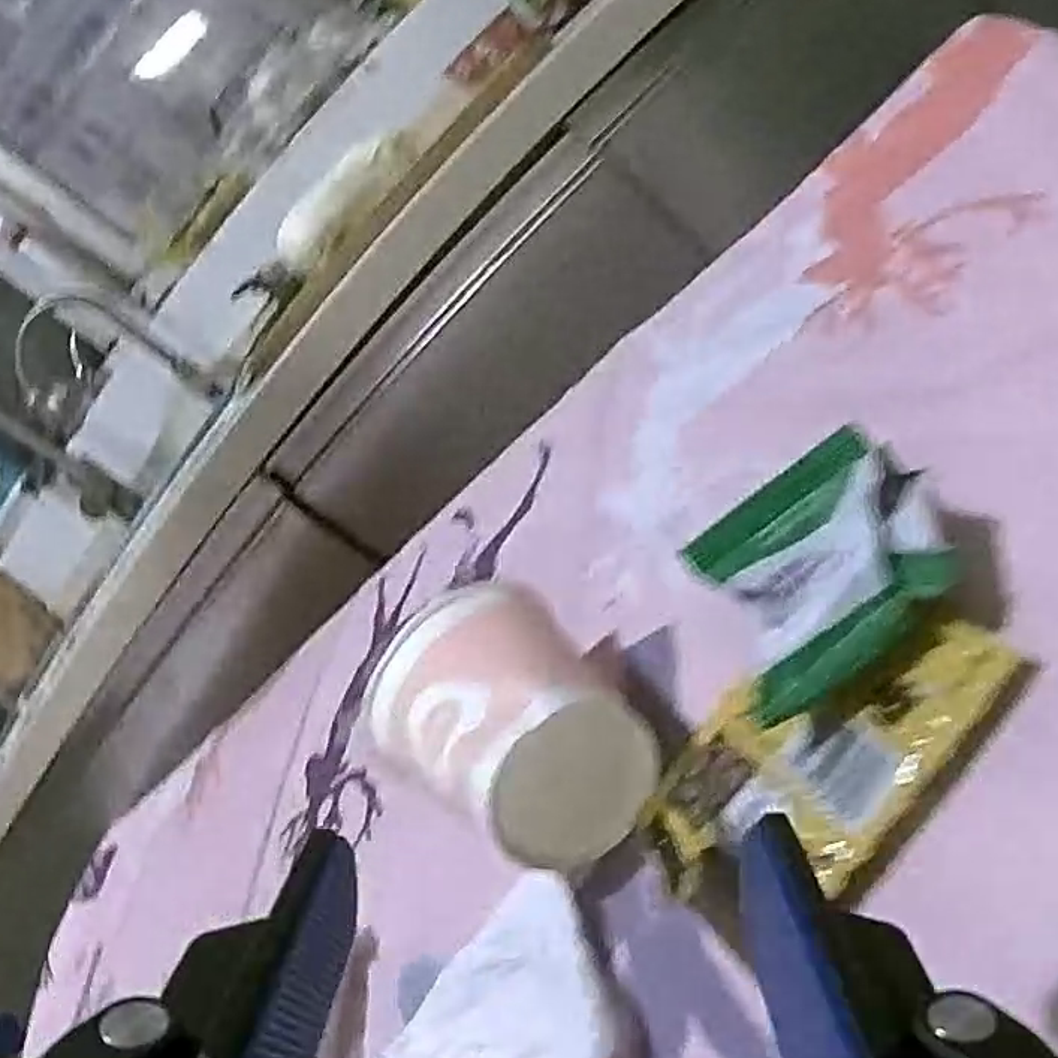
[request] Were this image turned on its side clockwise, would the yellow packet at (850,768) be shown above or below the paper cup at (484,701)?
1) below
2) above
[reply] 1
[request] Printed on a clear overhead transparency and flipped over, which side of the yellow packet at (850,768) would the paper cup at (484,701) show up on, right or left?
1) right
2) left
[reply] 1
